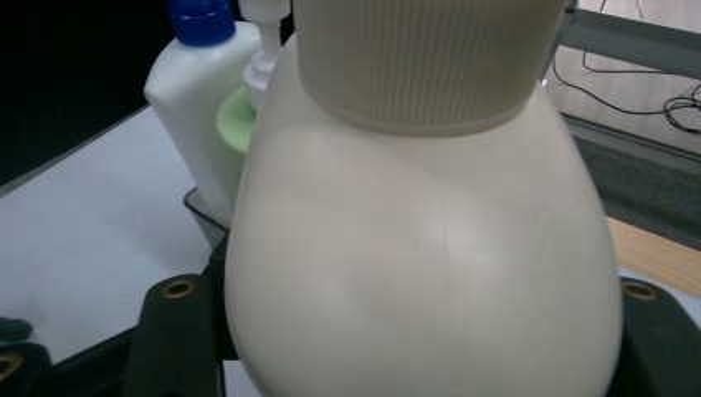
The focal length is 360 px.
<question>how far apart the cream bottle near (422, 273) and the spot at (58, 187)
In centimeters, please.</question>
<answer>Somewhere around 51.4 centimeters.</answer>
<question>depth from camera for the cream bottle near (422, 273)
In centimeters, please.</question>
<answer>About 5.7 centimeters from the camera.</answer>
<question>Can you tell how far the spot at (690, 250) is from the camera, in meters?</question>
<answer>0.386 meters or so.</answer>
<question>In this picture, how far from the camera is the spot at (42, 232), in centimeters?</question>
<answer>About 38.4 centimeters from the camera.</answer>
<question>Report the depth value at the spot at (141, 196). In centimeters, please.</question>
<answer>41.6 centimeters, roughly.</answer>
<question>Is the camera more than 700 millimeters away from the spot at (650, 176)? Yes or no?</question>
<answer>Yes.</answer>
